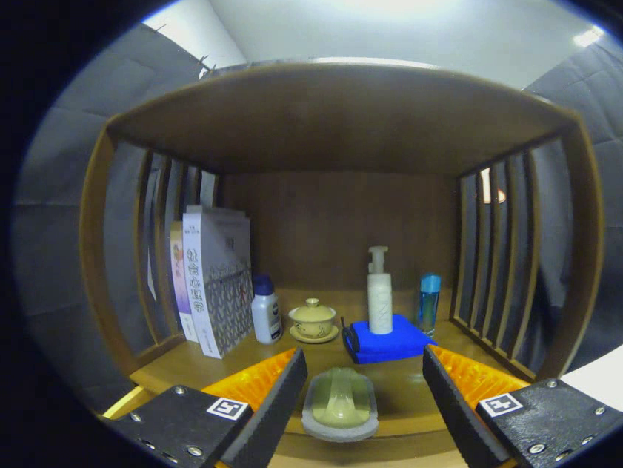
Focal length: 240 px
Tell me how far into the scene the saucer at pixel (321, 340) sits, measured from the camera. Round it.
Close to 38cm.
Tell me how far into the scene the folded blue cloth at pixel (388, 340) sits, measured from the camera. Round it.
Close to 35cm.
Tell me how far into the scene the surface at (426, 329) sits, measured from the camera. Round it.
Close to 38cm.
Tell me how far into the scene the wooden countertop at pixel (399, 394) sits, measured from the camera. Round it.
Close to 22cm.
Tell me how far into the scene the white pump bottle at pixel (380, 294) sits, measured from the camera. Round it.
Close to 40cm.
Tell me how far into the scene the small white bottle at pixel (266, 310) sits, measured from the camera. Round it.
Close to 38cm.
